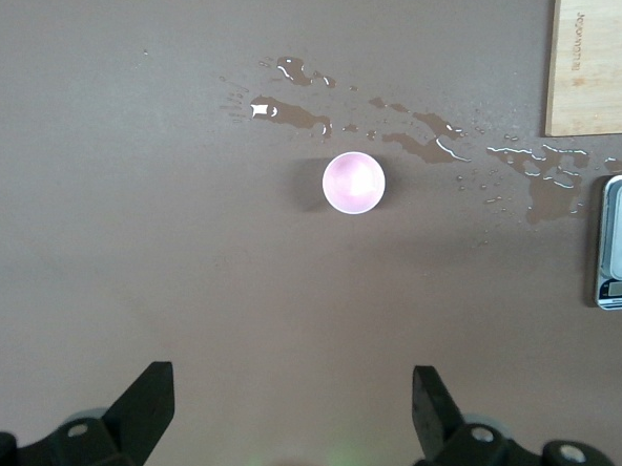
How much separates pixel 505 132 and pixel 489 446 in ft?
1.818

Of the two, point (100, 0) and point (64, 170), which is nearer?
point (100, 0)

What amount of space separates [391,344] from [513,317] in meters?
0.195

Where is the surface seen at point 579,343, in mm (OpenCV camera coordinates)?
(430, 178, 637)

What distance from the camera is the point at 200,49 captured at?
54.6cm

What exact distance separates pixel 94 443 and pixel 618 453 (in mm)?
886

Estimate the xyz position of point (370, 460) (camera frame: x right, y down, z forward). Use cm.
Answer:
(10.2, 39.1, 69.2)

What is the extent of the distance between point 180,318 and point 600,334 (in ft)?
2.184

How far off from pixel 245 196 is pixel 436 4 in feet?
1.196

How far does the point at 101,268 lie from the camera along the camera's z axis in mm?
621

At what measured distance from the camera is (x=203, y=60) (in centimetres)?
54.9

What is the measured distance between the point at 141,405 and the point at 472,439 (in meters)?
0.095

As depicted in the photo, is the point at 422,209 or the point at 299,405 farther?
the point at 299,405

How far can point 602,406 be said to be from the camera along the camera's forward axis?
2.172ft

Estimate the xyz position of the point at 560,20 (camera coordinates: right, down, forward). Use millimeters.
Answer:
(326, -278, 520)

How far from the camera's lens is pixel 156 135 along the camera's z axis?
1.882 ft

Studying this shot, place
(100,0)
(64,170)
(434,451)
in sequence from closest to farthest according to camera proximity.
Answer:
(434,451), (100,0), (64,170)

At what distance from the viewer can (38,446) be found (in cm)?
10.8

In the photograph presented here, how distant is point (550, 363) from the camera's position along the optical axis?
0.645 m

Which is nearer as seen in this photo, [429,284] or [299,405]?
[429,284]

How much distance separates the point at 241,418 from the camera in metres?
0.677

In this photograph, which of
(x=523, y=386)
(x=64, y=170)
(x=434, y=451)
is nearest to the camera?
(x=434, y=451)

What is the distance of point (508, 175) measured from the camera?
0.577m
